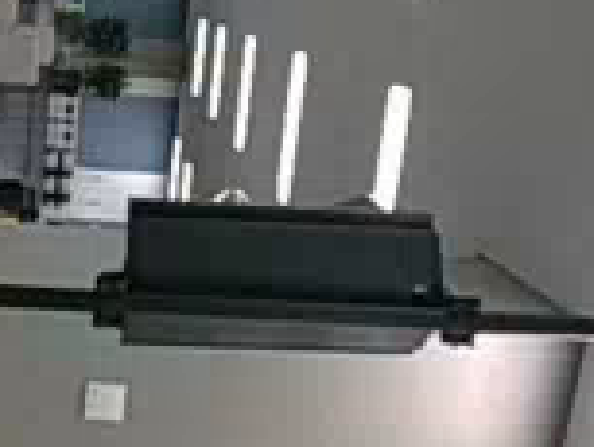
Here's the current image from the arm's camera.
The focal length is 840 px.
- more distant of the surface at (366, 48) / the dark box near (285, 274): surface at (366, 48)
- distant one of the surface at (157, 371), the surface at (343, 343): surface at (157, 371)
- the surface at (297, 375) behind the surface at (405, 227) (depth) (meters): 0.75
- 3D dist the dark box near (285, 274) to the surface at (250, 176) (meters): 6.56
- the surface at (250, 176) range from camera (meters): 8.40
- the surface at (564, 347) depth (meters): 2.90
